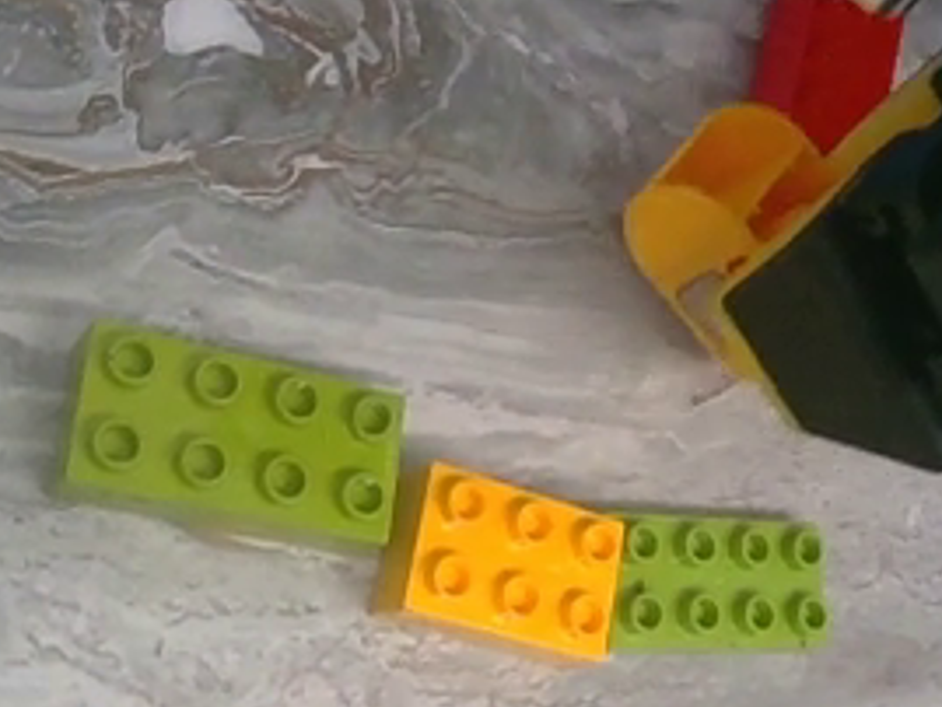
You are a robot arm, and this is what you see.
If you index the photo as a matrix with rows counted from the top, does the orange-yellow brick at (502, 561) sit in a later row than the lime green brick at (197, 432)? yes
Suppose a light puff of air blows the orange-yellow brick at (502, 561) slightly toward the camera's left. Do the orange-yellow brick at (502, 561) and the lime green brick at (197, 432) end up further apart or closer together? closer together
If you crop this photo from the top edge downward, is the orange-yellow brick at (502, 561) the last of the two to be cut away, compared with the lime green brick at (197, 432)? yes
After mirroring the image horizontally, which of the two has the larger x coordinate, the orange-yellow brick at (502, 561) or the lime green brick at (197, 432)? the lime green brick
